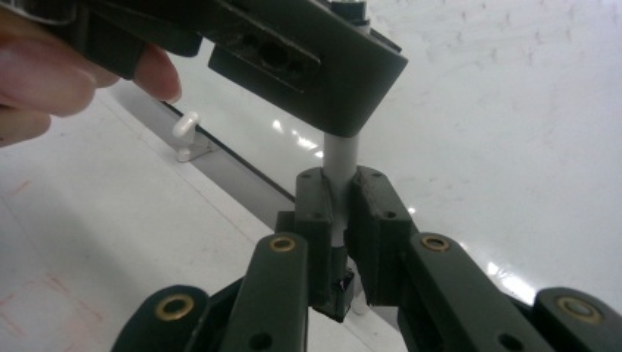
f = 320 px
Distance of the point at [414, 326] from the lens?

Approximately 6.9 centimeters

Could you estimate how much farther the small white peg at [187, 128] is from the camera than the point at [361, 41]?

Approximately 15.8 centimeters

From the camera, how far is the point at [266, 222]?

Approximately 22.2 centimeters

